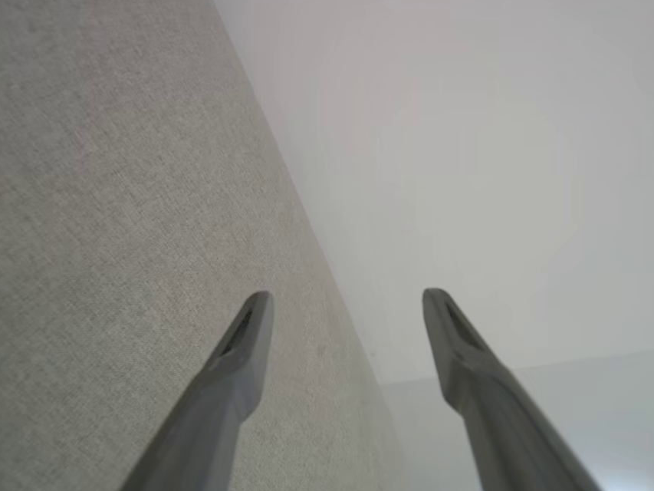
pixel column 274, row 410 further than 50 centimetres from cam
no
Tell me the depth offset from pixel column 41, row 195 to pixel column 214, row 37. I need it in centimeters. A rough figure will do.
16 centimetres farther.
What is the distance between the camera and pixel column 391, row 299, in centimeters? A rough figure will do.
It's about 72 centimetres away.
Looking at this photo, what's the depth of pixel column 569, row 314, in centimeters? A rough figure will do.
Roughly 67 centimetres.
